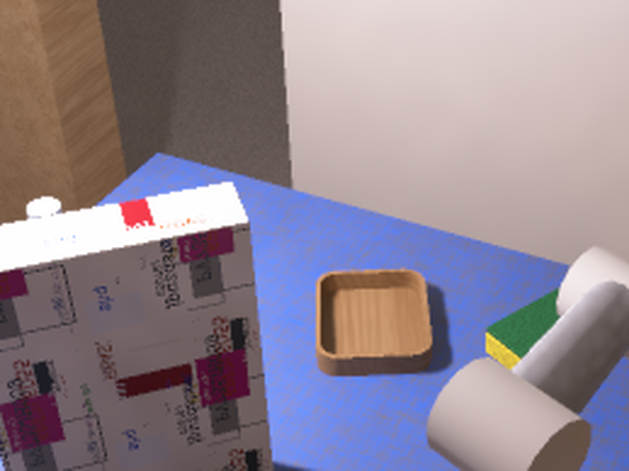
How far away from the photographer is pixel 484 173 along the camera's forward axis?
171.2 cm

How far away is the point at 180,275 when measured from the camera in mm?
863

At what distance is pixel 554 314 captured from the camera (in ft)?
3.85

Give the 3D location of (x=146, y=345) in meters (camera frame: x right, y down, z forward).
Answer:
(-0.126, 0.084, 0.892)

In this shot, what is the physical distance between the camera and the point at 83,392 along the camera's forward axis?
900mm

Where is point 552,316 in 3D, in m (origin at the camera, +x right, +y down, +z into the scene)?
(0.243, 0.083, 1.171)

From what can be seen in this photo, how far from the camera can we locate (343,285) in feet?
4.15

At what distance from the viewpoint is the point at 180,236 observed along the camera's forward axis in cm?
84.3

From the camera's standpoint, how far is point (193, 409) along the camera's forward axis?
0.94 m

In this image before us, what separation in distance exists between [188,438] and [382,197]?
92.8cm

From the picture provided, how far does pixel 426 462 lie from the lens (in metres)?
1.06

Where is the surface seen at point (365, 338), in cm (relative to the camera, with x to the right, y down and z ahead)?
(5.3, 10.7, 120.2)

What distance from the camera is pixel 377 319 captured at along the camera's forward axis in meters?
1.23
